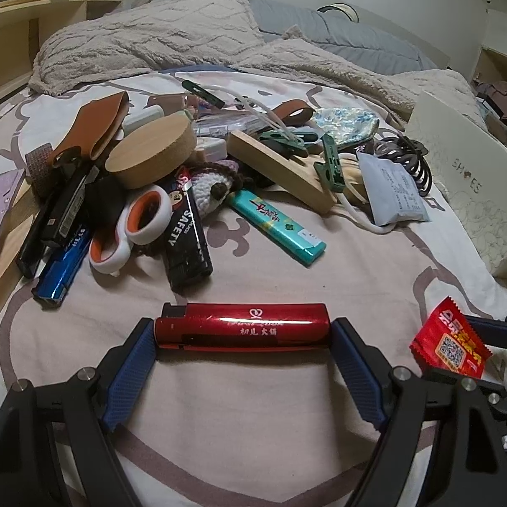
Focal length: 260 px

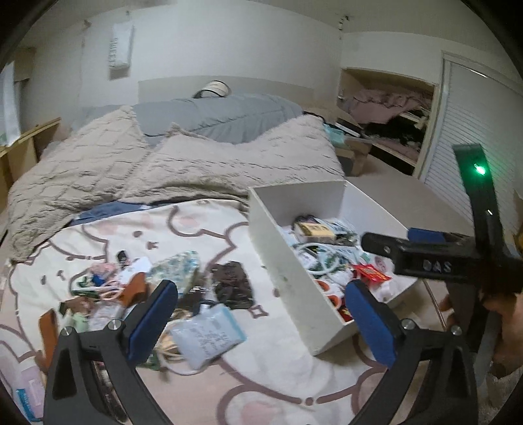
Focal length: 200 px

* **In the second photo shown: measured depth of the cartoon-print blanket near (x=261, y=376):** 22 centimetres
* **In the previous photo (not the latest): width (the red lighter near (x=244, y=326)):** 2 centimetres
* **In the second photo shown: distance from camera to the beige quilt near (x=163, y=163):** 55 centimetres
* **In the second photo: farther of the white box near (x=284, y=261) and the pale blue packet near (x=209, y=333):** the white box
